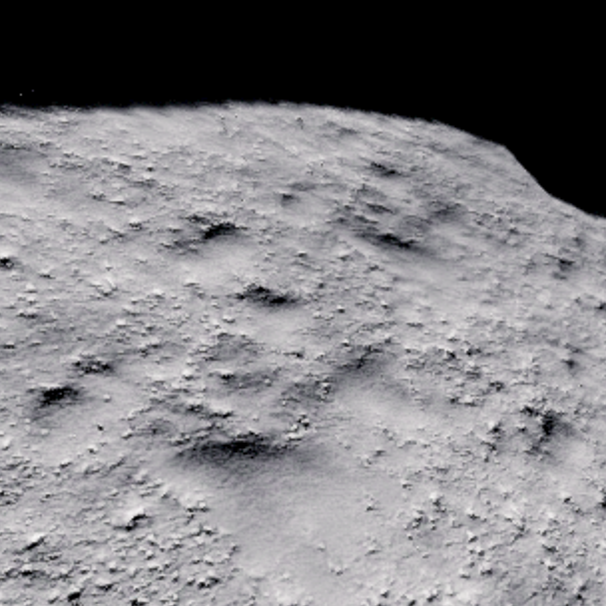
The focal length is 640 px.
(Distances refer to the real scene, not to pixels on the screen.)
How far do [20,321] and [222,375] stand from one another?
156cm

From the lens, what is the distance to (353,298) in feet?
23.1

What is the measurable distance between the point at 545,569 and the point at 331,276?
3.73 meters

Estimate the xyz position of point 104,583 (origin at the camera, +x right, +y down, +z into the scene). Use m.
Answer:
(-1.16, 1.69, 4.00)

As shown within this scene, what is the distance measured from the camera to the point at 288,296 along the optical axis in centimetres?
666

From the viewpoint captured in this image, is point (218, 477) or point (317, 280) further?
point (317, 280)

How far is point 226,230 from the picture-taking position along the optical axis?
713 centimetres

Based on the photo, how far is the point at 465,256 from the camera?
8.75m

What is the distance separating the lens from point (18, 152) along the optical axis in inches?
274

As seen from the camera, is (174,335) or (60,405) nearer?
(60,405)

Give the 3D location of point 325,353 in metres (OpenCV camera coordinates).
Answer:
(0.25, 0.50, 6.20)

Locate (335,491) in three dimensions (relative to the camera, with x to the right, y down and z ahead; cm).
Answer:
(28, 149, 498)

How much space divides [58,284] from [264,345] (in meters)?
1.78

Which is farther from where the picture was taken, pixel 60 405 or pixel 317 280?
pixel 317 280

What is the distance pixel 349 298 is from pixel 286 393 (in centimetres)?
178

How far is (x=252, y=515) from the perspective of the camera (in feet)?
15.1

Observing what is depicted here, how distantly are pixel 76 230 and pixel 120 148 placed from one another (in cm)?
170

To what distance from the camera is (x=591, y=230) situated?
11.6m

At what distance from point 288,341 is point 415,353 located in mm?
1447

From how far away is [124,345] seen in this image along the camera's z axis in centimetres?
543

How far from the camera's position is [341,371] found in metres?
6.07

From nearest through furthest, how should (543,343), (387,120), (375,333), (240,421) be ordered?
(240,421), (375,333), (543,343), (387,120)

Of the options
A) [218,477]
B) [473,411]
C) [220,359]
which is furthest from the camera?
[473,411]
